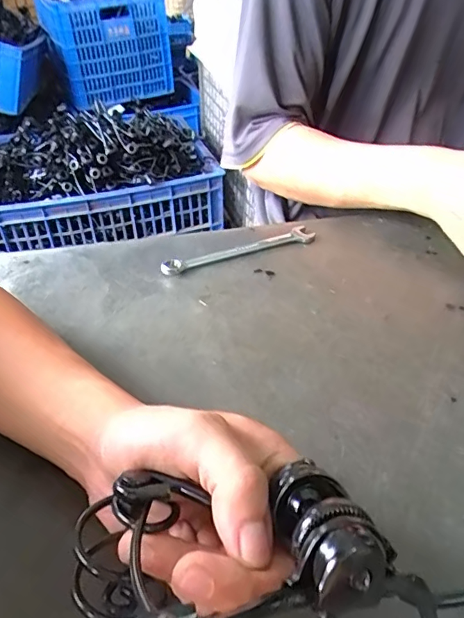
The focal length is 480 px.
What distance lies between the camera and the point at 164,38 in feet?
6.195

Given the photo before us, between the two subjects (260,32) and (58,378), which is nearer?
(58,378)

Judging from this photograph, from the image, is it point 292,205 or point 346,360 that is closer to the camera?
point 346,360

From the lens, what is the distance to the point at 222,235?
1.677 ft

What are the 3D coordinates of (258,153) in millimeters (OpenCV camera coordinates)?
(32, -190, 581)

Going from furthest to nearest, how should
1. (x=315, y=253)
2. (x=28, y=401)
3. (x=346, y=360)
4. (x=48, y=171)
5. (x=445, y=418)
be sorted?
(x=48, y=171) → (x=315, y=253) → (x=346, y=360) → (x=445, y=418) → (x=28, y=401)

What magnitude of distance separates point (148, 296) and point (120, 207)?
97.1cm

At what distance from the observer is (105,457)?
231 millimetres

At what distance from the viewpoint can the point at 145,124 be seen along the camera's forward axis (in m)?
1.473

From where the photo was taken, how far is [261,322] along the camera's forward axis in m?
0.407

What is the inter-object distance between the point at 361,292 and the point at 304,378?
129 millimetres

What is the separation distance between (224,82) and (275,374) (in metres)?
1.446

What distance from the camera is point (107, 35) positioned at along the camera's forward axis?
181.5 cm

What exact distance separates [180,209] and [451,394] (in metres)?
1.175

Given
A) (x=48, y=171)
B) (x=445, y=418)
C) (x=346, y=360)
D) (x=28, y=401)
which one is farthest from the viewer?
(x=48, y=171)

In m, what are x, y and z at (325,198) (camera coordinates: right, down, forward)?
(0.106, -0.126, 0.541)

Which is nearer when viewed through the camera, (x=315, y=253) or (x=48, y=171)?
(x=315, y=253)

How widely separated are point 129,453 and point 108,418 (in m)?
0.034

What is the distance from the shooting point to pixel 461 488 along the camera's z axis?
0.934ft

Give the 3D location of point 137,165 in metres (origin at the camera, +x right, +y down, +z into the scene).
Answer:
(-0.273, -0.412, 1.368)

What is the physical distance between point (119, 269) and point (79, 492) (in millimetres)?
233

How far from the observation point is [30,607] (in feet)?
0.783

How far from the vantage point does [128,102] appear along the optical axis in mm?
1926
